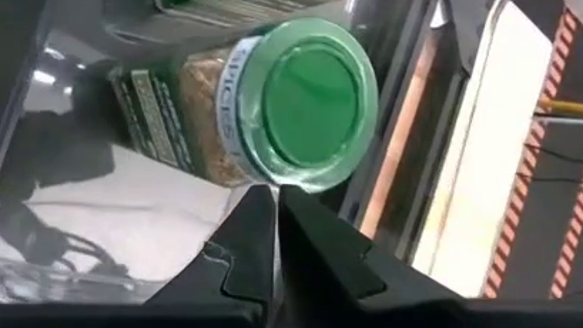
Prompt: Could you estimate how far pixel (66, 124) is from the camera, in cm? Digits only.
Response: 18.5

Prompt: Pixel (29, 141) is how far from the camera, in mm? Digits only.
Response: 178

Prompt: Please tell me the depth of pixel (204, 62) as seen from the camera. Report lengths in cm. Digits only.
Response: 12.8

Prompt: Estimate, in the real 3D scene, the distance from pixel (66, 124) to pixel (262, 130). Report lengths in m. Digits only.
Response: 0.108

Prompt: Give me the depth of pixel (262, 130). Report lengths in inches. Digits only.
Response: 4.7

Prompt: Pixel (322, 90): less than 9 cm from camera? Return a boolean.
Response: false

